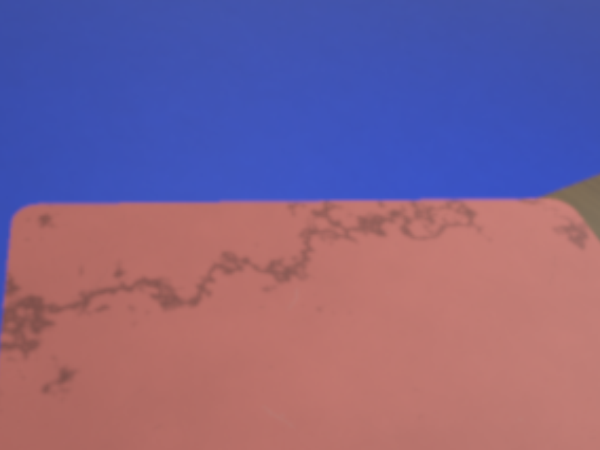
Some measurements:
Measure the spot at [598, 383] to the spot at [560, 142], straight line. Report lengths in cm. ~163.6cm.
Depth estimate for the spot at [252, 279], please. Report lengths in cm. ~27.7cm.
In this image, which is closer: the spot at [455, 210] or the spot at [560, 142]? The spot at [455, 210].
Figure out whether the spot at [208, 68] or the spot at [47, 104] is nearer the camera. The spot at [47, 104].
